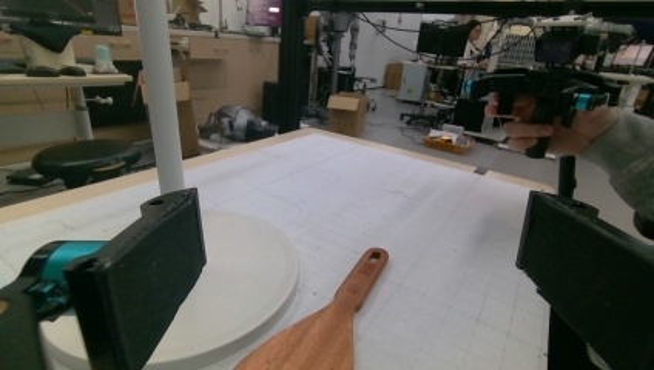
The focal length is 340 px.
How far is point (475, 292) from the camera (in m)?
0.316
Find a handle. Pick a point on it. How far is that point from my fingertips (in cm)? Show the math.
Where the fingertips would meet: pixel (355, 207), depth ≈ 11.4 cm
Handle: pixel (357, 284), depth ≈ 29.9 cm
Ahead = object depth − fingertip depth = 29.9 − 11.4 = 18.5 cm
Right of the fingertips ≈ 1.7 cm
Down from the fingertips ≈ 8.1 cm
Straight-line distance = √(ahead² + right² + down²) = √(18.5² + 1.7² + 8.1²) = 20.3 cm
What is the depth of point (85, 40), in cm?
209.8
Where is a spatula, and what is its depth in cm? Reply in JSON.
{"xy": [312, 346], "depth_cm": 23.7}
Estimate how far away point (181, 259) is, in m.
0.077
